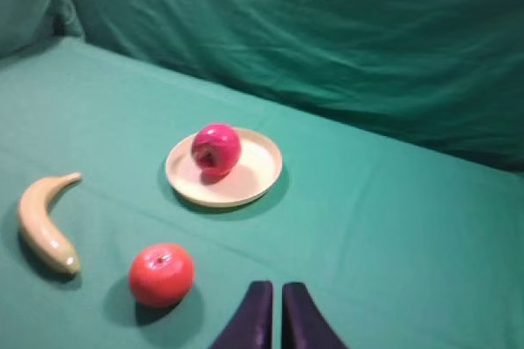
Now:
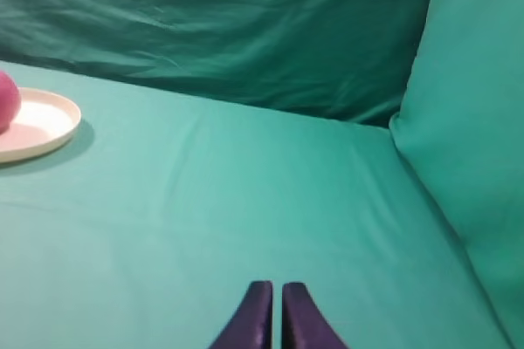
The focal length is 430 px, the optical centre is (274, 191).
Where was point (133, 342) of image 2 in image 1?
out of view
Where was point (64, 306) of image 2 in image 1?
out of view
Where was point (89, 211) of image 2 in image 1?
[284, 261]
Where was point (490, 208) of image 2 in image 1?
out of view
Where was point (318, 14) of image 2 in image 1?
[516, 71]
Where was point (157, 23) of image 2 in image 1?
[352, 65]
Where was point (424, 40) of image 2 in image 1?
out of view
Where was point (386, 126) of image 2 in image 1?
out of view
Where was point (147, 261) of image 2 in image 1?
hidden
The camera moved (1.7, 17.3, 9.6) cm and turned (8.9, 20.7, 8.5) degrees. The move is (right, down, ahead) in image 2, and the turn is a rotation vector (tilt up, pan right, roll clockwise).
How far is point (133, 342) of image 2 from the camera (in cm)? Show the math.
Same point in image 1: out of view, so can't triangulate
Depth ≈ 31.6 cm
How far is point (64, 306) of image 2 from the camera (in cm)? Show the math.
Same point in image 1: out of view, so can't triangulate
Depth ≈ 33.3 cm
